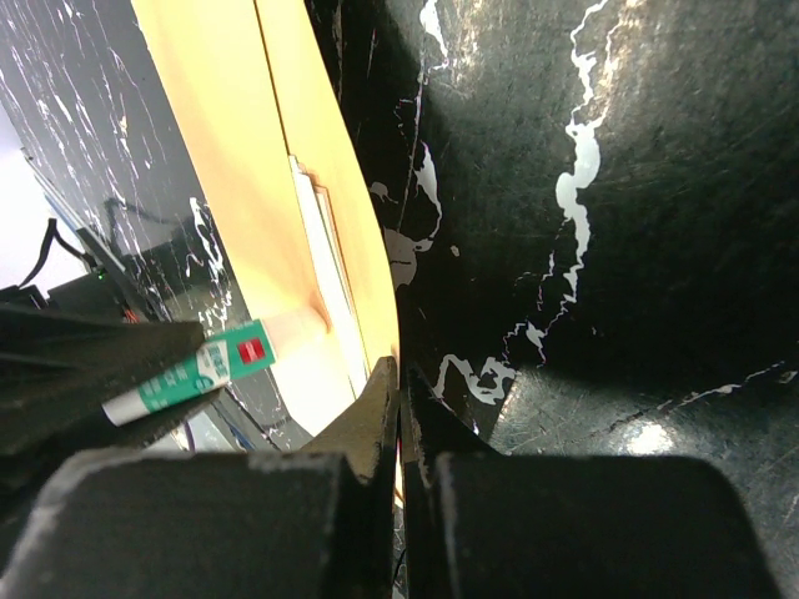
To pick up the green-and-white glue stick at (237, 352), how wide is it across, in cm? 1.7 cm.
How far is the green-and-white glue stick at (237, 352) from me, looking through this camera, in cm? 17.9 cm.
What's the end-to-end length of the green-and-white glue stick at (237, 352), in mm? 81 mm.
